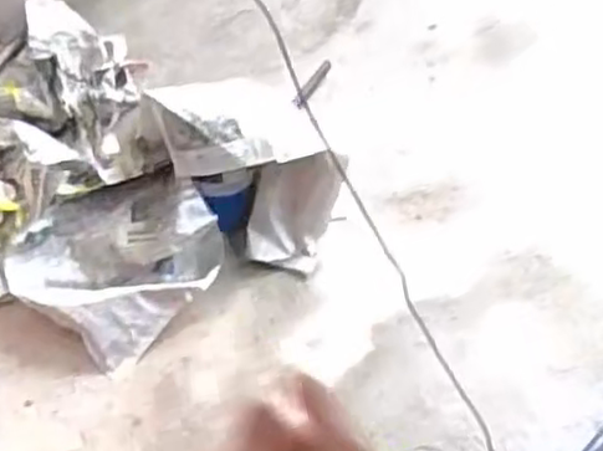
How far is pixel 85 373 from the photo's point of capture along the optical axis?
1.507 m

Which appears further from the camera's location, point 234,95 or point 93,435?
point 234,95

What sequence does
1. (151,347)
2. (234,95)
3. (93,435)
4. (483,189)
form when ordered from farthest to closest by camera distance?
(483,189), (234,95), (151,347), (93,435)

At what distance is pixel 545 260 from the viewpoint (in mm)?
1777

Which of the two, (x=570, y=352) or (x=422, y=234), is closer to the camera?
(x=570, y=352)

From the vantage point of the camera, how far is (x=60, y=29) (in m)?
1.866

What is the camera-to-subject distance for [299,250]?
5.598 ft

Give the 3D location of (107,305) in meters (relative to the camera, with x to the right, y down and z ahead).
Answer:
(-0.367, 0.150, 1.508)

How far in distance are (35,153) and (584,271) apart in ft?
3.869

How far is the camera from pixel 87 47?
1.893 metres

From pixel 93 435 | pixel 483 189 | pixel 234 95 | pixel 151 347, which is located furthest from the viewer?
pixel 483 189

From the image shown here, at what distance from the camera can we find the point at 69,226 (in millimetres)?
1723

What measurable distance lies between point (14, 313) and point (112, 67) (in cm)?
67.0

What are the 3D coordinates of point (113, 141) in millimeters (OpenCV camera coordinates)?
(-452, -203, 1945)

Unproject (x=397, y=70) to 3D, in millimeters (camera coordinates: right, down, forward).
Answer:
(257, -419, 2263)

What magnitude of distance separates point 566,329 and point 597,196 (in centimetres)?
41.2

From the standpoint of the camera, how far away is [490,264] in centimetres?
177.0

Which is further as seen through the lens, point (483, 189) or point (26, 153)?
point (483, 189)

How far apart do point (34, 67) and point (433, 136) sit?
3.213ft

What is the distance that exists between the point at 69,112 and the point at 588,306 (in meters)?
1.207

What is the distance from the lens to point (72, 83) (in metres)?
1.885

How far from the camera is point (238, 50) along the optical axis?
2.232 m

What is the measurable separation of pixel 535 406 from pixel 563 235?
0.469m
